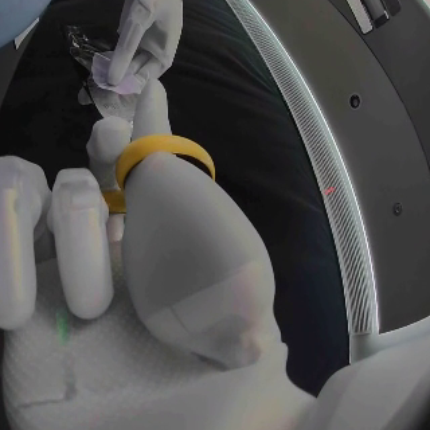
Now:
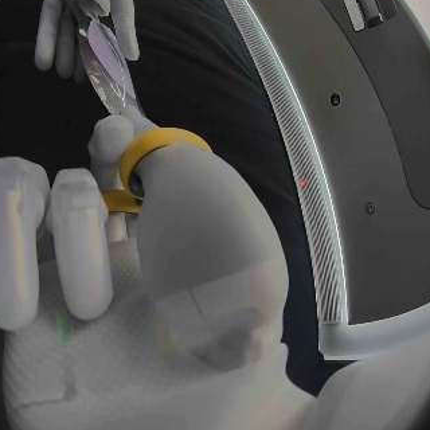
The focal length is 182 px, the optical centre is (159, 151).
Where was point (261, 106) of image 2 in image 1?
[281, 118]
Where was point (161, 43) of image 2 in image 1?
[179, 67]
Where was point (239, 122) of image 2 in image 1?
[260, 137]
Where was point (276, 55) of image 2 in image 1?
[292, 64]
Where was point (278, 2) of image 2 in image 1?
[289, 9]
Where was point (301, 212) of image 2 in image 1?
[328, 221]
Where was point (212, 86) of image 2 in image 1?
[231, 104]
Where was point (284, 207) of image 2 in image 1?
[309, 218]
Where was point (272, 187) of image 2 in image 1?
[296, 199]
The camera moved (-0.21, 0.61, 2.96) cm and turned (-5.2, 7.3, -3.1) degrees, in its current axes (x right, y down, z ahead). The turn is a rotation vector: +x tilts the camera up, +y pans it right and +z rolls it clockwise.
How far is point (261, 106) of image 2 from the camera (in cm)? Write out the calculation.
Match in image 1: (281, 118)
Lens distortion: too large to triangulate
Estimated depth ≈ 134.0 cm
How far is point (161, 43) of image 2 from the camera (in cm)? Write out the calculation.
Match in image 1: (179, 67)
Lens distortion: too large to triangulate
Estimated depth ≈ 98.6 cm
